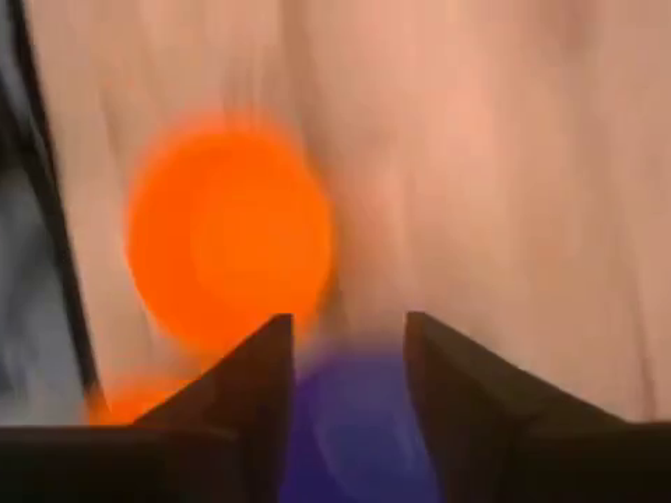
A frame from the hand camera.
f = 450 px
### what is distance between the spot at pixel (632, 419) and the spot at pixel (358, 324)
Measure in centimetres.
Around 13.0 cm.

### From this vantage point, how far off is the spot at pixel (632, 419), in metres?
0.206 m.

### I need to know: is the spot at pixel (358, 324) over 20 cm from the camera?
yes

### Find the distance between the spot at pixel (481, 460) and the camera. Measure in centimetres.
The depth is 7.1 cm.

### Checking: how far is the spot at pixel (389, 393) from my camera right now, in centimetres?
The depth is 24.4 cm.

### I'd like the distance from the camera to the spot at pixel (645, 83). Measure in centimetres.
Estimated at 19.2 cm.

